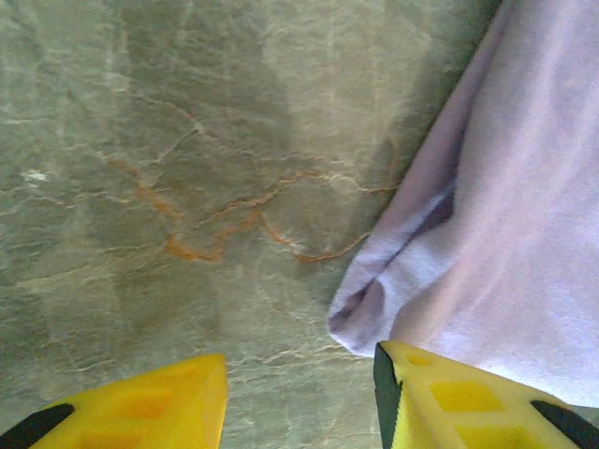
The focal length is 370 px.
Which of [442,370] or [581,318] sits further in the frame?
[581,318]

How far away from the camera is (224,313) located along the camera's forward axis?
0.335 feet

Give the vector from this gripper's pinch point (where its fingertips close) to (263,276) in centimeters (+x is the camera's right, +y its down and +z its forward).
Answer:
(-1.0, -2.1, 0.7)

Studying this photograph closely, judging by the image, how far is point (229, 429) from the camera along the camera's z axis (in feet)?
0.397

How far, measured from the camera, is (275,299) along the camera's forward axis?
4.11 inches

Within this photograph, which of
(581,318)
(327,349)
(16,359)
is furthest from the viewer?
(581,318)

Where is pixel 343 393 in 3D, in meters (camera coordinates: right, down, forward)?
(0.017, 0.058, 0.127)

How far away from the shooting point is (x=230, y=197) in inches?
3.51

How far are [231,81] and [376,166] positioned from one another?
42 mm

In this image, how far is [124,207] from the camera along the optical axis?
0.084 m

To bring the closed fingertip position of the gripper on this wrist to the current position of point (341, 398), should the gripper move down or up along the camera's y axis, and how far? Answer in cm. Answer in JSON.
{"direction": "down", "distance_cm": 2.6}

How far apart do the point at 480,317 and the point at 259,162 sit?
9.5 cm

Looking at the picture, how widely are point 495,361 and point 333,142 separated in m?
0.107

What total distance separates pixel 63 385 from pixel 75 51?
8.4cm

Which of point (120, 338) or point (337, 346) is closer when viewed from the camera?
point (120, 338)

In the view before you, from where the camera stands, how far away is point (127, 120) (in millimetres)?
77

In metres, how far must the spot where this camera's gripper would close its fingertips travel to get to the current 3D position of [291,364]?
0.024

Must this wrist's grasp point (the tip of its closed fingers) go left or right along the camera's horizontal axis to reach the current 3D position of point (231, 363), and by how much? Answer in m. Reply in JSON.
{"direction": "left", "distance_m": 0.020}

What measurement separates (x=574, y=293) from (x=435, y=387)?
0.334ft

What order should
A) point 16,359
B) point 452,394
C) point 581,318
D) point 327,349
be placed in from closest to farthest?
point 452,394 < point 16,359 < point 327,349 < point 581,318

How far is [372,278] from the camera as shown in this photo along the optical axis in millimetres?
110

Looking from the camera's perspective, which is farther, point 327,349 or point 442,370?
point 327,349

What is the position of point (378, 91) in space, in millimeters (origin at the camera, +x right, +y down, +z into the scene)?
(20, -32, 88)

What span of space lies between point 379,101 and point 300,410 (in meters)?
0.102

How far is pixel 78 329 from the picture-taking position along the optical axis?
9.3 centimetres

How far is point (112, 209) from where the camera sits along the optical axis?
83mm

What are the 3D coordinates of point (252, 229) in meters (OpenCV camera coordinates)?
(-0.011, 0.001, 0.094)
